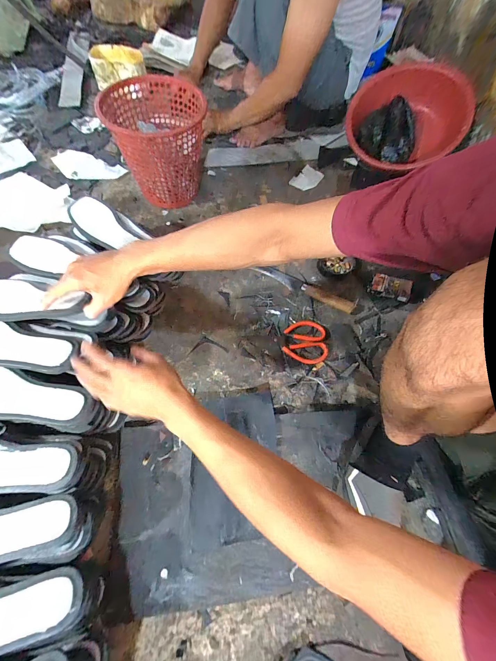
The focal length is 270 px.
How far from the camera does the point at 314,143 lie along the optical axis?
101.5 cm

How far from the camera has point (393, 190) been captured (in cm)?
27.1

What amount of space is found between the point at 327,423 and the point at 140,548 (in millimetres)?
412

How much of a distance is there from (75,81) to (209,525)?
68.90 inches

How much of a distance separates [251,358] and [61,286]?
15.46 inches

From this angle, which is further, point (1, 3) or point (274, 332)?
point (1, 3)

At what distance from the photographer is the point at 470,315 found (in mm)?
199

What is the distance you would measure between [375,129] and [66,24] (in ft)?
5.464

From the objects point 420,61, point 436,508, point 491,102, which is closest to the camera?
point 436,508

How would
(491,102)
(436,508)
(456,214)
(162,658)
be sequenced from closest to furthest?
(456,214)
(162,658)
(436,508)
(491,102)

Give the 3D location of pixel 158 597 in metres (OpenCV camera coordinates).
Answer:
(-0.145, 0.433, 0.445)

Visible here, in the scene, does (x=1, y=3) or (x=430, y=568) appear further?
(x=1, y=3)

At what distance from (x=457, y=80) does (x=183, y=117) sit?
2.726 feet

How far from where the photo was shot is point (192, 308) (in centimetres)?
69.3

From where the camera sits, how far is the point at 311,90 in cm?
86.8

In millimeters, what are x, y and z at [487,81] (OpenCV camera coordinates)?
(689, -718, 789)

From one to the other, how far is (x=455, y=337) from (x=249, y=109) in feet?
3.308

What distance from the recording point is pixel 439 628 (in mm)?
180

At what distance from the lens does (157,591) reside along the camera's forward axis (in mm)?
448

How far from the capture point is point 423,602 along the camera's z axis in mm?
187

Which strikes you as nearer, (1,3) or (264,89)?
(264,89)

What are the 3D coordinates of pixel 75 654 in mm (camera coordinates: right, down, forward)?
(-228, 430, 363)

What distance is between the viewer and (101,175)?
35.29 inches
